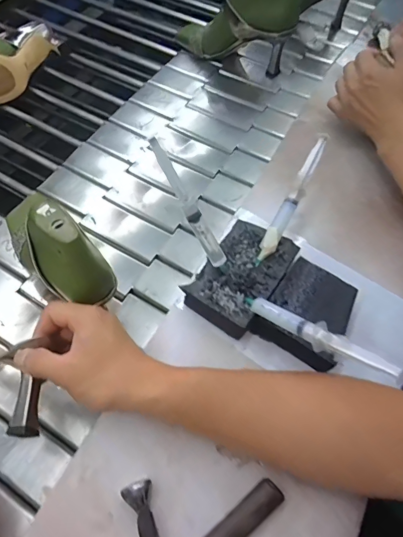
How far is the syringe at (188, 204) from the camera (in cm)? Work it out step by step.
Edge pixels: (150, 138), (225, 271)
Physical span ≈ 15.6 cm
Span in the image = √((225 − 150)² + (271 − 138)²) = 153 px
Focal length ≈ 390 px
Depth = focal length × physical span ÷ span in the image = 390 × 15.6 ÷ 153 = 39.8 cm
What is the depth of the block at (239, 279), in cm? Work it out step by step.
Edge pixels: (284, 237), (221, 330)
Physical span ≈ 12.9 cm
Span in the image = √((284 − 221)² + (330 − 237)²) = 112 px
Depth = focal length × physical span ÷ span in the image = 390 × 12.9 ÷ 112 = 44.9 cm
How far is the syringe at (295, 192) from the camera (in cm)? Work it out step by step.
Edge pixels: (324, 134), (259, 262)
Physical span ≈ 16.6 cm
Span in the image = √((324 − 259)² + (262 − 134)²) = 144 px
Depth = focal length × physical span ÷ span in the image = 390 × 16.6 ÷ 144 = 45.0 cm
